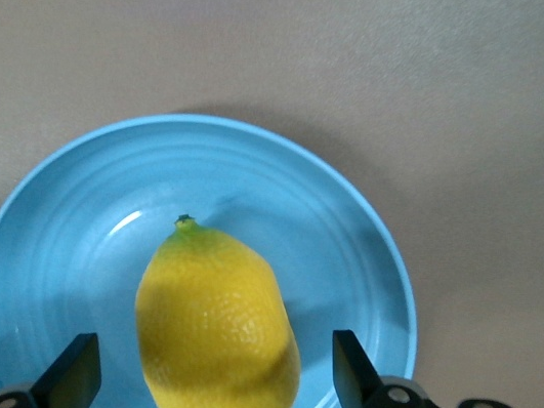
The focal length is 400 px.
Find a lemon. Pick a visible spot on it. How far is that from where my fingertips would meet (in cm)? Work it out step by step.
Where the fingertips would meet: pixel (216, 336), depth: about 16.4 cm
Lemon: pixel (215, 328), depth: about 13.2 cm
Ahead = object depth - fingertip depth = 13.2 - 16.4 = -3.2 cm
Right of the fingertips: about 0.2 cm
Down from the fingertips: about -1.4 cm
Total distance = sqrt(ahead^2 + right^2 + down^2) = sqrt((-3.2)^2 + 0.2^2 + (-1.4)^2) = 3.5 cm
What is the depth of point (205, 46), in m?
0.177
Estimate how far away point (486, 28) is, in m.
0.165
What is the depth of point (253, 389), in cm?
13.3
